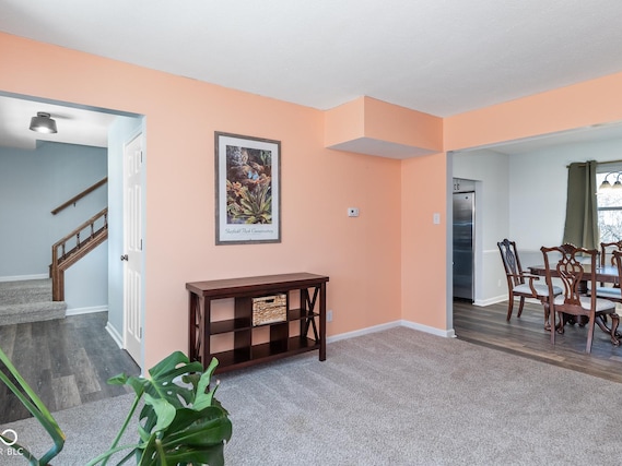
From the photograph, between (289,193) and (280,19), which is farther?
(289,193)

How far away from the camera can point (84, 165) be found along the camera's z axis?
6.69 metres

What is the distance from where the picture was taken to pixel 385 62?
9.27ft

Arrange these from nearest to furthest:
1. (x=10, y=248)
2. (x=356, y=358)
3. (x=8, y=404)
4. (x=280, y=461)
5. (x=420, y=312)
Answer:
(x=280, y=461) < (x=8, y=404) < (x=356, y=358) < (x=420, y=312) < (x=10, y=248)

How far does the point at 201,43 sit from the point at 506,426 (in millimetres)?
3066

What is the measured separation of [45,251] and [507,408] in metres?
7.08

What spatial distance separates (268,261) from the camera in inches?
141

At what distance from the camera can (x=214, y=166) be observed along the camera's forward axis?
10.7 feet

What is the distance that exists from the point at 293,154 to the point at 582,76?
247 centimetres

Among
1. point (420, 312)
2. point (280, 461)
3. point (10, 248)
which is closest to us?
point (280, 461)

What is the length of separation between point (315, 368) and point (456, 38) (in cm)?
267

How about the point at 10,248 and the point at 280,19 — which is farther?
the point at 10,248

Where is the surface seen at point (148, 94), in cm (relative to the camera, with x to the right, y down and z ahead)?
(-123, -105, 294)

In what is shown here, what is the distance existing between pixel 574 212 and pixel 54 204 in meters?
8.25

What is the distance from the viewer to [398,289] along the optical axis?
15.3 feet

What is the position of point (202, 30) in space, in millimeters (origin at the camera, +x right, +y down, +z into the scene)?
(-661, -1243, 2370)

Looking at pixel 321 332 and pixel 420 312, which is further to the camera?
pixel 420 312

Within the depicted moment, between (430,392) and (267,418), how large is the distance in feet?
3.90

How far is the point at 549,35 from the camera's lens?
242 centimetres

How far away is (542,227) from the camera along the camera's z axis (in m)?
6.02

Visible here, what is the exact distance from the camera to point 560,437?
2.20m

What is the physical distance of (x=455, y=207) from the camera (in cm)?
613

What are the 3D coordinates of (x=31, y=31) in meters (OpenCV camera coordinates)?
(-1.72, -1.24, 2.38)
